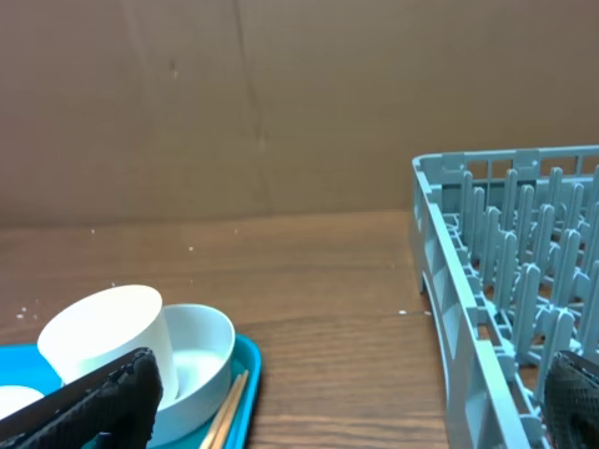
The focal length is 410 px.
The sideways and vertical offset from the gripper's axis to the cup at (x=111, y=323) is 16.2 cm left and 10.3 cm down.
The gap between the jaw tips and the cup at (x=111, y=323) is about 24.0 cm.
